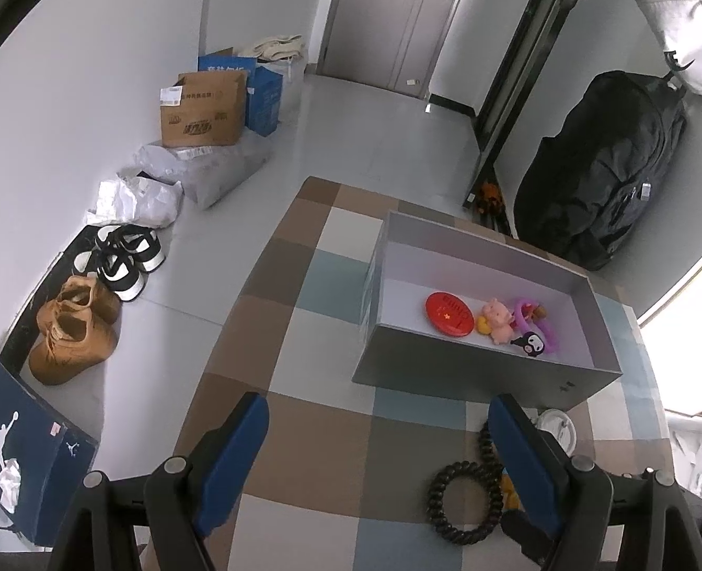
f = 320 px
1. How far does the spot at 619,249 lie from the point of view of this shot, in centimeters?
46.1 cm
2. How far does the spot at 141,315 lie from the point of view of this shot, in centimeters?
64.3 cm
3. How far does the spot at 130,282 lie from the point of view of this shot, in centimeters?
62.9 cm
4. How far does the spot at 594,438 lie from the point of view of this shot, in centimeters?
18.7 cm
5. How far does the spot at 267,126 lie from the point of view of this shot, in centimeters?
122.2 cm
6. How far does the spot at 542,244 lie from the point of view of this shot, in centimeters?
54.0 cm
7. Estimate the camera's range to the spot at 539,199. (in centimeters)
54.0 cm
